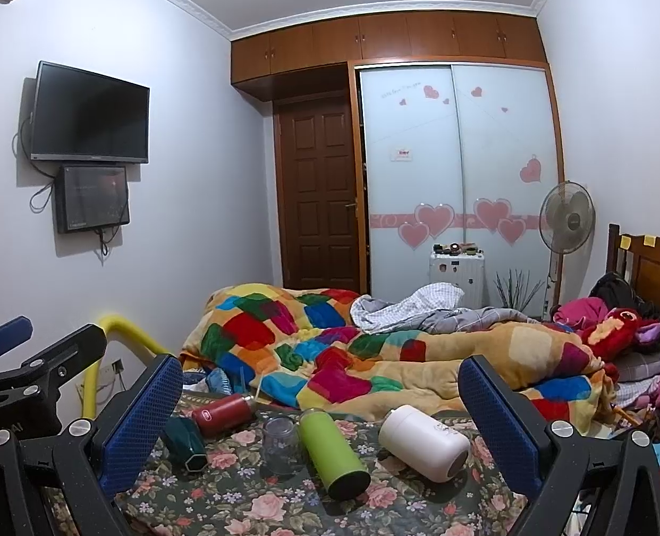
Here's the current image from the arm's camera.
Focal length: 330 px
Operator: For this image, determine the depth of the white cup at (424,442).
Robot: about 1.4 ft
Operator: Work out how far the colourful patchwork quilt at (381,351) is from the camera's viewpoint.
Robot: about 3.3 ft
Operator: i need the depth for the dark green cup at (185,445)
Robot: about 1.5 ft
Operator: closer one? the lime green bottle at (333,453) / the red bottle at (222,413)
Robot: the lime green bottle
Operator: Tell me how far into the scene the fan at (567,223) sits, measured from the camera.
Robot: about 4.9 ft
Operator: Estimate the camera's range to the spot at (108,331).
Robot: about 4.2 ft
